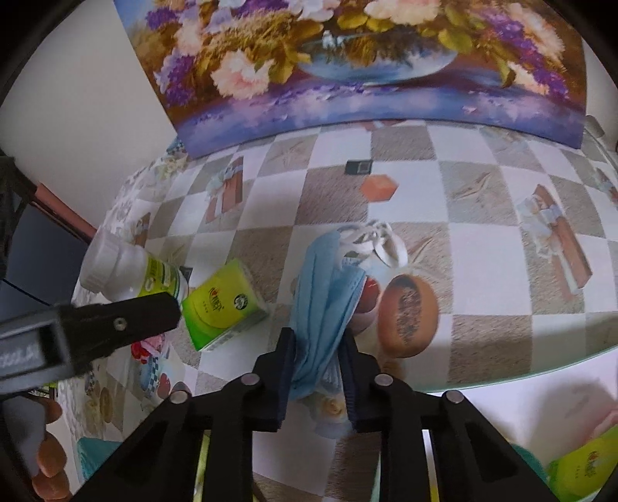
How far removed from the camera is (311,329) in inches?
4.56

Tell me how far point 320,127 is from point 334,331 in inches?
9.55

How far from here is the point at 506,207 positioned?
5.38 inches

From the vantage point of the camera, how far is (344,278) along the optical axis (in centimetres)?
12.4

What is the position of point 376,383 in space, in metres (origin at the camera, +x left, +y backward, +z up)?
(-0.022, -0.076, -0.040)

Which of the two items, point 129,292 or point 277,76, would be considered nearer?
point 129,292

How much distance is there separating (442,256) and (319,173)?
0.444 feet

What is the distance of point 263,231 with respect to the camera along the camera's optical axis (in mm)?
207

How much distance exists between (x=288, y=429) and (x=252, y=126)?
1.094 ft

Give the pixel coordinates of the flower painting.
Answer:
(367, 66)

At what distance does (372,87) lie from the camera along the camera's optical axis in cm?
19.2

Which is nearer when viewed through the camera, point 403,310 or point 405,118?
point 403,310

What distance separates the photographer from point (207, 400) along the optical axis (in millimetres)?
69

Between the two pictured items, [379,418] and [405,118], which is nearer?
[379,418]

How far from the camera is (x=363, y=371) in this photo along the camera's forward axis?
0.085 meters

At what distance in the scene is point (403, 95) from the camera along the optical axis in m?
0.189

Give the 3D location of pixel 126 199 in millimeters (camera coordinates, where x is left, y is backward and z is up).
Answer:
(433, -407, 168)

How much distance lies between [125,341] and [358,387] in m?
0.094
